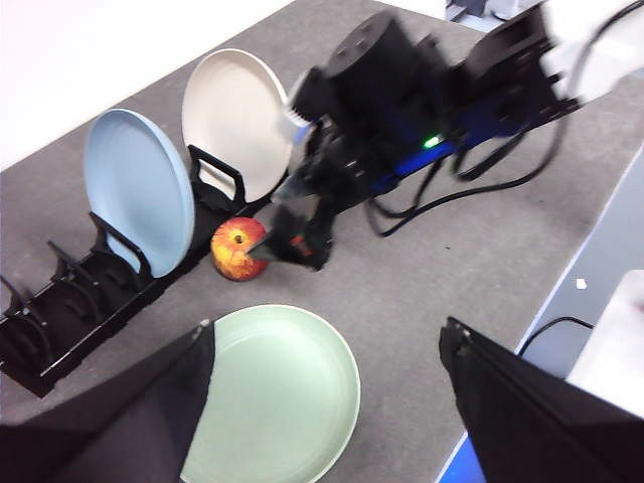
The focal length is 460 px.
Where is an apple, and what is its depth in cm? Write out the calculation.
Location: (235, 235)
Edge pixels: (236, 217), (240, 279)
Apparent span = sqrt((240 - 236)**2 + (279 - 217)**2) = 62 px
Physical span ~ 7.6 cm
Depth = focal length * physical span / apparent span = 460 * 7.6 / 62 = 56.4 cm
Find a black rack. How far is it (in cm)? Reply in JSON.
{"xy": [50, 327], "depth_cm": 53.9}
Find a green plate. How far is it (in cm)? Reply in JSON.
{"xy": [278, 420], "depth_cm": 46.0}
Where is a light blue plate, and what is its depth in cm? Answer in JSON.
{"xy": [137, 183], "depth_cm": 56.5}
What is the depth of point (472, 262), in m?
0.57
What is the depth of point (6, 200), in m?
0.71
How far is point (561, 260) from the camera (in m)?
0.56
